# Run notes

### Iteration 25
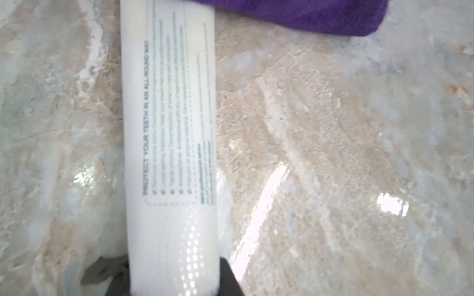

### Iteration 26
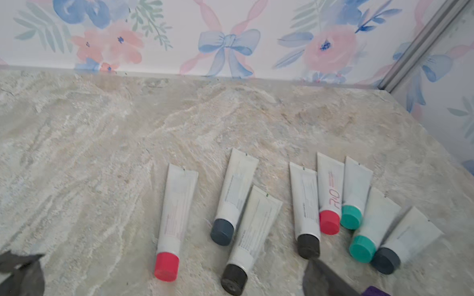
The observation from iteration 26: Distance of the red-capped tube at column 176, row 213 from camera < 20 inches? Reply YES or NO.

YES

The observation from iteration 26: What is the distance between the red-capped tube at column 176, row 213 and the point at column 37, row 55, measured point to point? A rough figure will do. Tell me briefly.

roughly 15 inches

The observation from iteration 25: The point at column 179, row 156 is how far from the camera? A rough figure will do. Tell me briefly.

About 3 inches from the camera.

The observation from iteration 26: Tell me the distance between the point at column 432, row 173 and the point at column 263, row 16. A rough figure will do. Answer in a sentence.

They're about 17 inches apart.

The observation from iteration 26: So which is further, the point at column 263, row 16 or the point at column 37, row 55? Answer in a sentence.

My answer is the point at column 263, row 16.

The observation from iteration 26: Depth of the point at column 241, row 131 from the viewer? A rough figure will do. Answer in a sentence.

It's roughly 20 inches from the lens.

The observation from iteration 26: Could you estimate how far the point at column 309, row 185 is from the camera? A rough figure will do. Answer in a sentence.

That's 19 inches.

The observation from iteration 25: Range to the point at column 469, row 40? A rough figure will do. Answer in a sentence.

The point at column 469, row 40 sits about 8 inches away.

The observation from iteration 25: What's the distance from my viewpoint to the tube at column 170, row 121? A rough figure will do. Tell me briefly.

Approximately 3 inches.

